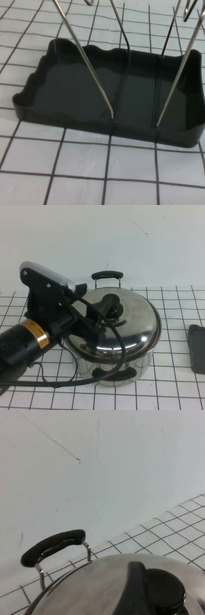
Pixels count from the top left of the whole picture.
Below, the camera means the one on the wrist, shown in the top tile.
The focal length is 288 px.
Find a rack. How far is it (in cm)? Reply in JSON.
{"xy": [79, 86], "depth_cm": 37.3}
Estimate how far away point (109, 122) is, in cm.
29.9
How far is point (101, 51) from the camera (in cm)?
40.8
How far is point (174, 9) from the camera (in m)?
0.58
